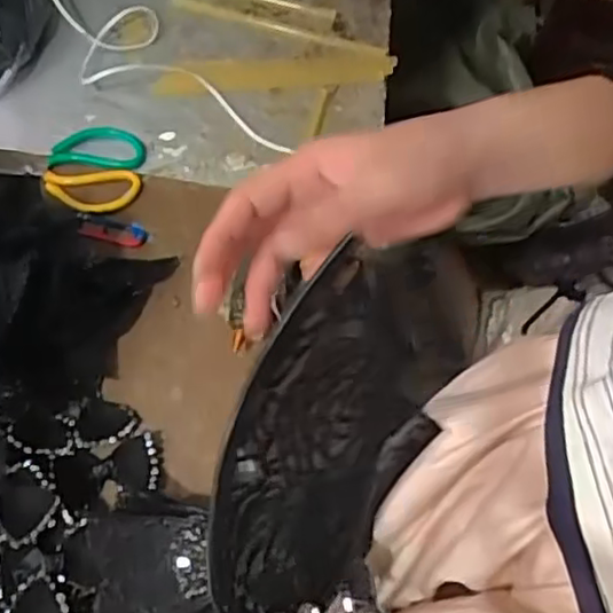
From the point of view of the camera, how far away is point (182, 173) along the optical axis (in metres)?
0.798

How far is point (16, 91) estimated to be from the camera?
31.92 inches

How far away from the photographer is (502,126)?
379mm

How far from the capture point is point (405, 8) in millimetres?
1568

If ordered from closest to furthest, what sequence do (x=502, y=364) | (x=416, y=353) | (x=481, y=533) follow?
(x=481, y=533), (x=502, y=364), (x=416, y=353)

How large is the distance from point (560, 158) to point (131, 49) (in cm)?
61.9

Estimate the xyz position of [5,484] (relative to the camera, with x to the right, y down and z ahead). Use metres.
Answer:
(-0.237, 0.138, 0.573)

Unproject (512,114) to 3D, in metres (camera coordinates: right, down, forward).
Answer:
(0.102, -0.098, 0.378)

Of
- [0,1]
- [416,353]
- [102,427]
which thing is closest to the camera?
[102,427]

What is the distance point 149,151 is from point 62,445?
0.336 metres

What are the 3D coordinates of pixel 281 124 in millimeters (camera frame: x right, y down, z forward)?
(-31, -213, 852)

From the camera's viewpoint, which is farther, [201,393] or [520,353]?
[201,393]

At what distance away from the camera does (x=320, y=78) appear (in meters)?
0.849

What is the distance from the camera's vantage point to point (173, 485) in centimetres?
67.3

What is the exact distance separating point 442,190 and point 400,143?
40 millimetres

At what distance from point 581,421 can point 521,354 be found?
4.13 inches

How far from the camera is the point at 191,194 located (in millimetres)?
788

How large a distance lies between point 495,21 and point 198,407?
3.188 feet

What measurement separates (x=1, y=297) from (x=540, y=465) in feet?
1.405

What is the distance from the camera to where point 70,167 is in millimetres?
774

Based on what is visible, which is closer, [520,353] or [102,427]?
[520,353]

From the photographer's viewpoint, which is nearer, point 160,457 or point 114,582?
point 114,582

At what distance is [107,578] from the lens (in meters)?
0.579
